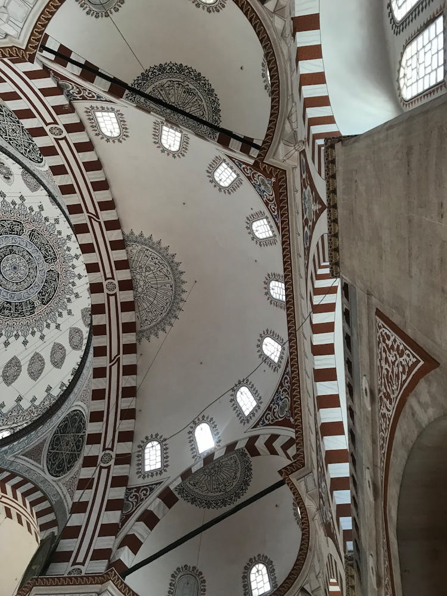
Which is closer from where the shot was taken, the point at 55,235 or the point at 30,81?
the point at 30,81

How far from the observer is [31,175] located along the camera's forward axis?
942 cm

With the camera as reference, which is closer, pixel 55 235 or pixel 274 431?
pixel 274 431

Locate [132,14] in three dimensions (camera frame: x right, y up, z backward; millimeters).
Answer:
(-1212, 3788, -6477)

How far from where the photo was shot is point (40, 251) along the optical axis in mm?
10523

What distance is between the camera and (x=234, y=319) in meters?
9.17

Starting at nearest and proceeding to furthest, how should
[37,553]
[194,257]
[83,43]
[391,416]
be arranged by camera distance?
[391,416] → [83,43] → [37,553] → [194,257]

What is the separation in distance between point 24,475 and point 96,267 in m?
4.20

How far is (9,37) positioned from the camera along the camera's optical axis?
5.92 m

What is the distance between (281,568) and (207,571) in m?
1.54

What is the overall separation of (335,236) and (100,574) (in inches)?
267

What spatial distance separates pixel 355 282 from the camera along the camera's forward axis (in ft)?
11.5

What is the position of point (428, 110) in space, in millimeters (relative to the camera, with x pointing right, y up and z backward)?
(898, 820, -2123)

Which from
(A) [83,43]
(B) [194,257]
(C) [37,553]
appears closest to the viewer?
(A) [83,43]

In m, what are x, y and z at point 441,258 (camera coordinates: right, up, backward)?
(0.94, 0.17, -2.10)

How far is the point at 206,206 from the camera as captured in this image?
8.69 m

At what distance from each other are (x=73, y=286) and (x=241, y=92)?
572 centimetres

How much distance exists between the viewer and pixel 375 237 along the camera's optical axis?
292 cm

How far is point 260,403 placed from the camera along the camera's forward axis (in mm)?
8227

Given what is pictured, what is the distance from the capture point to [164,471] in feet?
29.3

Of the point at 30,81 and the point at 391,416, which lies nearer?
the point at 391,416

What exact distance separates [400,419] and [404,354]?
1.58 feet

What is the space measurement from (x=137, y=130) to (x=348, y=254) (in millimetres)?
5645
